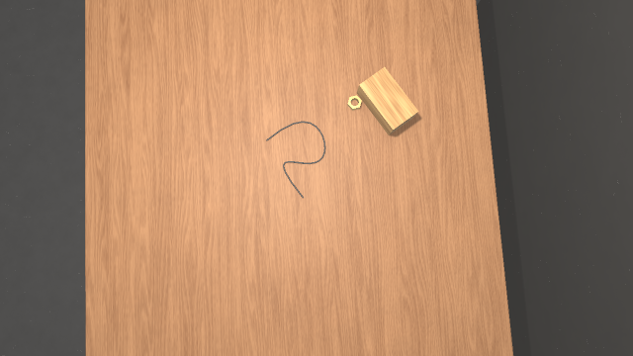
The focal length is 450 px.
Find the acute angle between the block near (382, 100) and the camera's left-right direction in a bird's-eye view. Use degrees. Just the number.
54
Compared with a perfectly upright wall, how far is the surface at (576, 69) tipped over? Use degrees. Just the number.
0
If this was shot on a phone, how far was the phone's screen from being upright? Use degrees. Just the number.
83
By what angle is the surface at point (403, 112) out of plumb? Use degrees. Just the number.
90
